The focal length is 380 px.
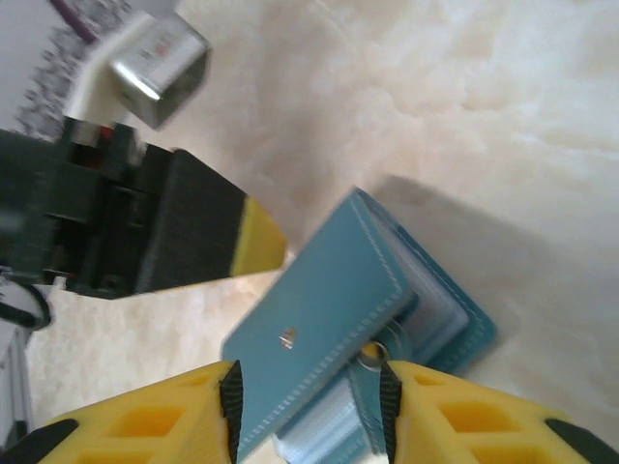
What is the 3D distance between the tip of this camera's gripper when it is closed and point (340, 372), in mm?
37

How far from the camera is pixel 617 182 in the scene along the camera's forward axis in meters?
0.112

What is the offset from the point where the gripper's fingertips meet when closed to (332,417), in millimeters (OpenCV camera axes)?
(7, 28, 38)

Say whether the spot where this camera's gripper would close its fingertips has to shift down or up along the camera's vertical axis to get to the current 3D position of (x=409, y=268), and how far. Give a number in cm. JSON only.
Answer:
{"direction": "up", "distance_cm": 2.5}

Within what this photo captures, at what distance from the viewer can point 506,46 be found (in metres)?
0.151

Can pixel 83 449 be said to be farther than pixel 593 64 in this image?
No

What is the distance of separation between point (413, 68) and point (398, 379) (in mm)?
155

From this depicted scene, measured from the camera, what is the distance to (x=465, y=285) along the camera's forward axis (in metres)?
0.134

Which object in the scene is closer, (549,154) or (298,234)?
(549,154)

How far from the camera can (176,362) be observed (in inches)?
9.84

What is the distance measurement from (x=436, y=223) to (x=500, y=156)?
34mm

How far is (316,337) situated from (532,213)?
0.083 meters

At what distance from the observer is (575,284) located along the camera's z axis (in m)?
0.112

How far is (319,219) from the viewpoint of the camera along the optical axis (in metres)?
0.196

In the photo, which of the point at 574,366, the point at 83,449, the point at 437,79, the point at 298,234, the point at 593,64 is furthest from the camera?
the point at 298,234

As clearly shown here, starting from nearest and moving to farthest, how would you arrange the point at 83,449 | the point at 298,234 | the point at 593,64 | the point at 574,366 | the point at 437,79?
the point at 83,449, the point at 574,366, the point at 593,64, the point at 437,79, the point at 298,234

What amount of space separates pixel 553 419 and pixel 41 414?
0.502m

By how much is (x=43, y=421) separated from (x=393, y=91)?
46.5 cm

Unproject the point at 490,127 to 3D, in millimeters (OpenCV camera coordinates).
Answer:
(70, -42, 146)

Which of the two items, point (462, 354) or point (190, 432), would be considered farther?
point (462, 354)

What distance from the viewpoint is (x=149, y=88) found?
16.1cm

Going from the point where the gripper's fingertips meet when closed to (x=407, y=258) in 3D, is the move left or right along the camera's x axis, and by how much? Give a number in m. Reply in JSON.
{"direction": "right", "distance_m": 0.032}

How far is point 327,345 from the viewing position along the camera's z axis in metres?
0.120

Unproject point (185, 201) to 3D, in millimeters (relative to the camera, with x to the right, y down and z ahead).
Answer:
(-49, -14, 151)

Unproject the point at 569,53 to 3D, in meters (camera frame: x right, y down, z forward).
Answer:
(0.092, -0.065, 0.133)

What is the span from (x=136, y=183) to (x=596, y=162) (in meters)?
0.161

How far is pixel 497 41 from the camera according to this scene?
154mm
